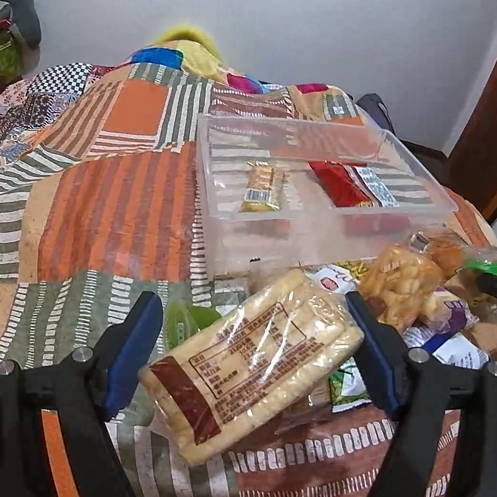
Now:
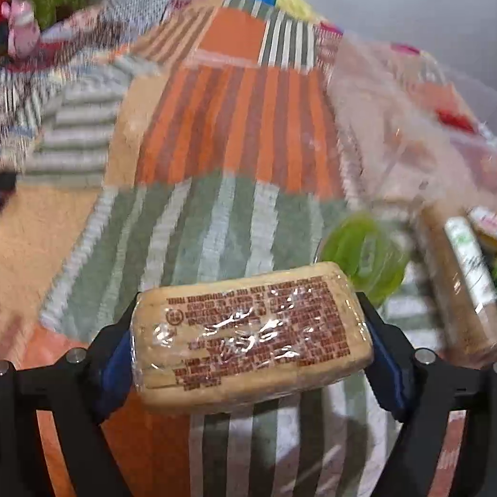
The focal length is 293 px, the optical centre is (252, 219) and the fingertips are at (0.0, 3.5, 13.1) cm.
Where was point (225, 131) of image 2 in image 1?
[94, 233]
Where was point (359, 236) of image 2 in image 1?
[173, 318]
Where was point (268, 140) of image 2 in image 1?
[129, 235]
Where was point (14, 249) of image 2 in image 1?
out of view
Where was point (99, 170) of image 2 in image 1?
[15, 269]
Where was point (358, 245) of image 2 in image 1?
[174, 326]
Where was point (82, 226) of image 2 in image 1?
[7, 316]
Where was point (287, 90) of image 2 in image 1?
[155, 177]
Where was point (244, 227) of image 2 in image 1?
[103, 315]
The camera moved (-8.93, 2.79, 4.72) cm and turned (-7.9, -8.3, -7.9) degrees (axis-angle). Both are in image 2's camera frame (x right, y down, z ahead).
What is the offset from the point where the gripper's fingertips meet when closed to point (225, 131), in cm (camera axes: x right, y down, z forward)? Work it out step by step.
In image 1: (94, 233)
Lens distortion: too large to triangulate
Depth by eye ≈ 21.5 cm
Right of the camera ≈ -2.0 cm
Down from the camera ≈ -6.7 cm
From the fingertips = (right, down, depth) - fingertips = (-2.0, -6.7, 21.5) - (0.0, 3.5, 13.1) = (-2.0, -10.2, 8.4) cm
Between the fingers? no
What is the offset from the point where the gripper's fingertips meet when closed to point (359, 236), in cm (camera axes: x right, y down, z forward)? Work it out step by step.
In image 1: (173, 318)
Lens distortion: too large to triangulate
Depth by eye ≈ 14.7 cm
Right of the camera ≈ 5.6 cm
Down from the camera ≈ 0.9 cm
From the fingertips = (right, down, depth) - fingertips = (5.6, 0.9, 14.7) - (0.0, 3.5, 13.1) = (5.6, -2.6, 1.6) cm
Between the fingers? no
